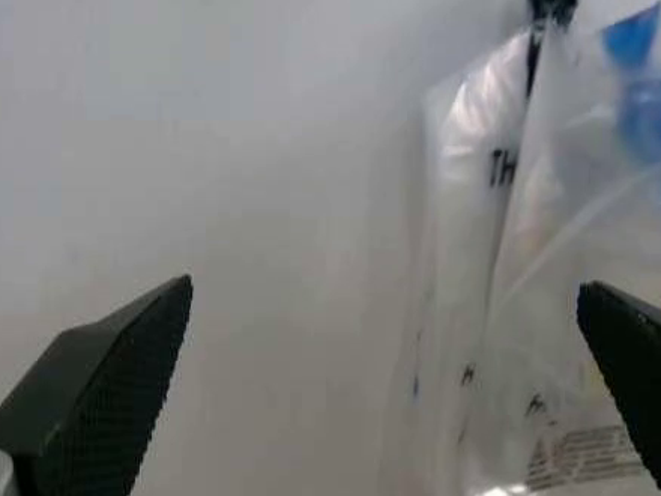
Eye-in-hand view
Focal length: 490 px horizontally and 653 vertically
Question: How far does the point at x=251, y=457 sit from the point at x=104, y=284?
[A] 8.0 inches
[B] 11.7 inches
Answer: [A] 8.0 inches

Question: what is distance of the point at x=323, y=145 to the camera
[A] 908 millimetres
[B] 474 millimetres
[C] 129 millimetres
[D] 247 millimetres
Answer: [B] 474 millimetres

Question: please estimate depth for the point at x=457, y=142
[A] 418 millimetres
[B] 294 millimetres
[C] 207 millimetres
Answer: [A] 418 millimetres

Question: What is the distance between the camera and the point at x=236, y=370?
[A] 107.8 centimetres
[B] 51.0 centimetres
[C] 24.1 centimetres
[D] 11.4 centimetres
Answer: [B] 51.0 centimetres

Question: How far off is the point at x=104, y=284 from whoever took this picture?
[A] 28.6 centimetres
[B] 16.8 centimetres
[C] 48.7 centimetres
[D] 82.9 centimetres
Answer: [C] 48.7 centimetres

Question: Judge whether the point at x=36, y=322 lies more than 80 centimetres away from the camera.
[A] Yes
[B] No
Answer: [B] No

